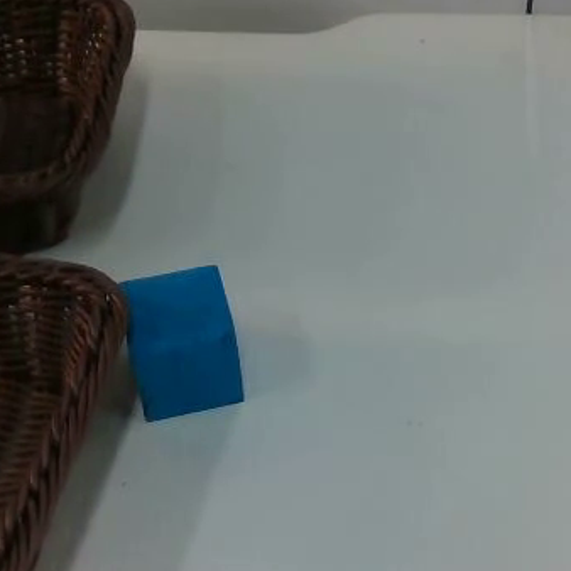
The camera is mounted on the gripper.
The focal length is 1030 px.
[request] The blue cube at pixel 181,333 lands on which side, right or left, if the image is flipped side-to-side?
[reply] Right
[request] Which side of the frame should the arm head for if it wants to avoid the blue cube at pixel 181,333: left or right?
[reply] Right
